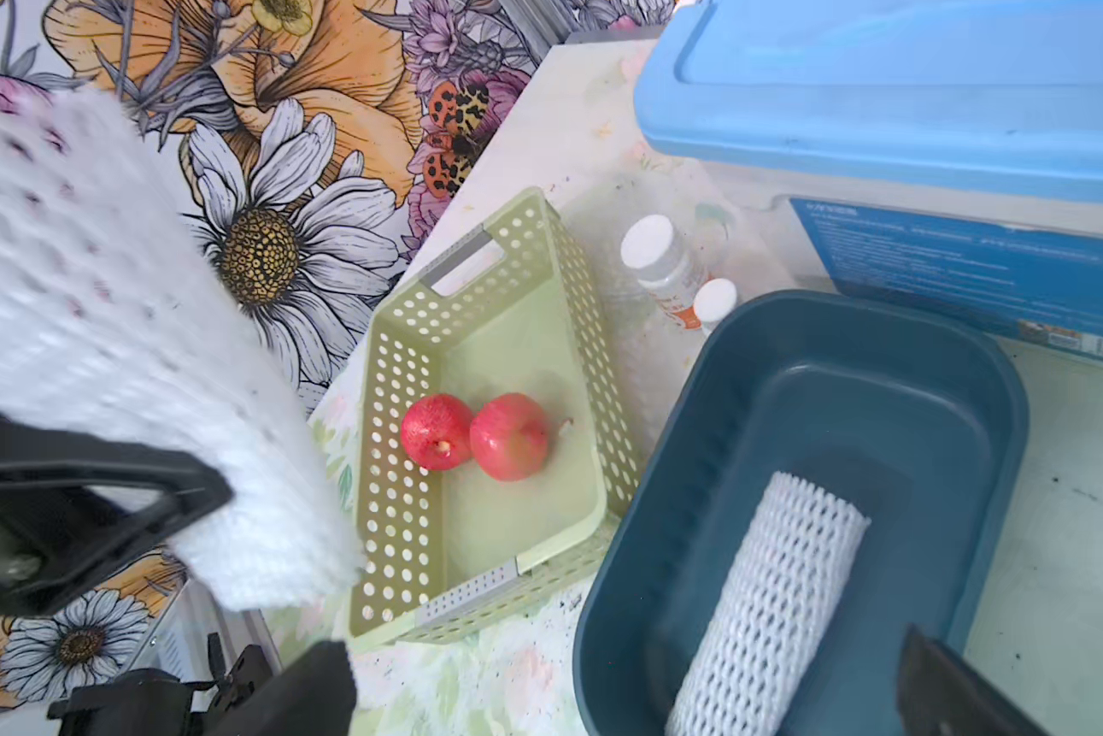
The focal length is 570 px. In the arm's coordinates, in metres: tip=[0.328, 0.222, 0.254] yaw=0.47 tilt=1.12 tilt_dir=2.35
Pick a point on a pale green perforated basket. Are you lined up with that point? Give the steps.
Pale green perforated basket: pixel (397, 510)
Where the gripper would land if lowered vertically: (901, 708)
Gap right in the picture ≈ -0.332 m
Gap up in the picture ≈ 0.122 m
Picture right, in the arm's axes = (cos(yaw), sin(yaw)) = (cos(0.47), sin(0.47)) = (0.892, 0.453)
Picture up, in the arm's axes = (-sin(yaw), cos(yaw)) = (-0.453, 0.892)
Move = gap right × picture right + gap up × picture up = -0.332 × (0.892, 0.453) + 0.122 × (-0.453, 0.892) = (-0.351, -0.042) m
Goal = tip + move = (0.328, 0.222) + (-0.351, -0.042) = (-0.023, 0.180) m
Distance to move = √((-0.351)² + (-0.042)²) = 0.354 m
Lined up (within 0.02 m)? 0.354 ≥ 0.02, so no
